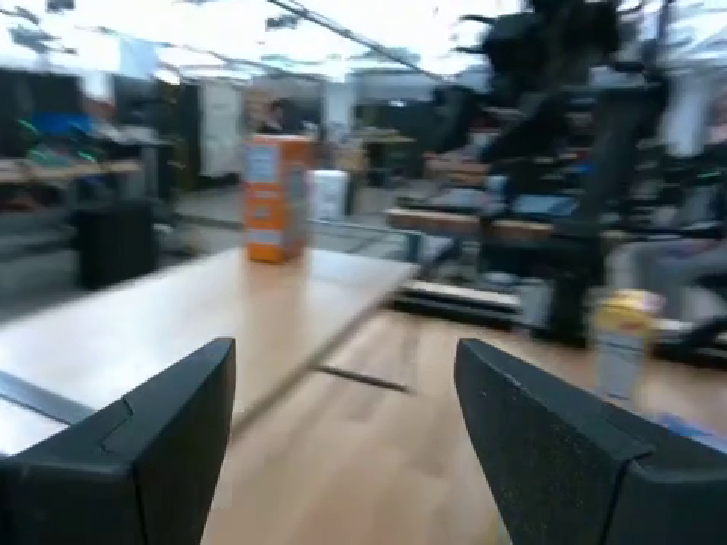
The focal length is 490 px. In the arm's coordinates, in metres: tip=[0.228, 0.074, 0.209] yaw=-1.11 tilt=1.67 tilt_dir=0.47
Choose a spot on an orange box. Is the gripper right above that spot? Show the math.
Orange box: pixel (279, 158)
Going straight down, the gripper lands: below the picture
Gap right in the picture ≈ -0.040 m
Gap up in the picture ≈ 0.372 m
Picture right, in the arm's axes = (cos(yaw), sin(yaw)) = (cos(-1.11), sin(-1.11)) = (0.445, -0.896)
Picture up, in the arm's axes = (-sin(yaw), cos(yaw)) = (0.896, 0.445)
Move = gap right × picture right + gap up × picture up = -0.040 × (0.445, -0.896) + 0.372 × (0.896, 0.445) = (0.316, 0.201) m
Goal = tip + move = (0.228, 0.074) + (0.316, 0.201) = (0.544, 0.275) m
Distance to move = √(0.316² + 0.201²) = 0.375 m
Lined up (within 0.02 m)? 0.375 ≥ 0.02, so no
